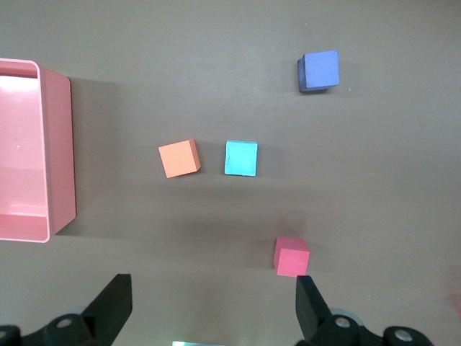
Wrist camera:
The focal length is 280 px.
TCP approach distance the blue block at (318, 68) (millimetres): 348
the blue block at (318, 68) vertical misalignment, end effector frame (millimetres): 223 up
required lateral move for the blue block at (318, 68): right
